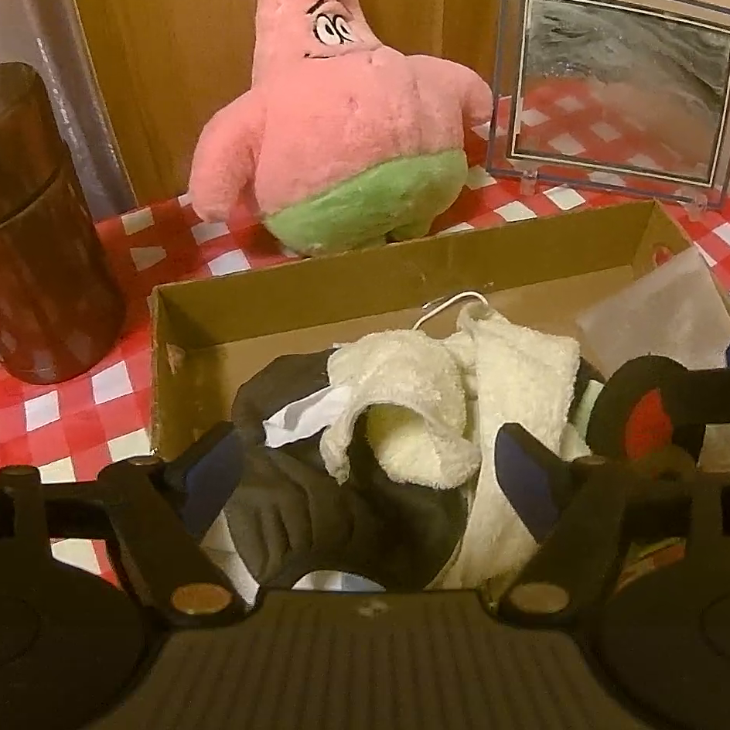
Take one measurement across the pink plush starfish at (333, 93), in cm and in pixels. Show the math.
Physical size: about 15.8 cm
Endpoints: (253, 63), (464, 143)
Size in pixels = sqrt((464 - 253)^2 + (143 - 63)^2) = 226 px
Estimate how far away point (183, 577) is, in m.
0.063
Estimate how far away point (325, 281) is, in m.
0.352
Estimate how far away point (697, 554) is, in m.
0.062
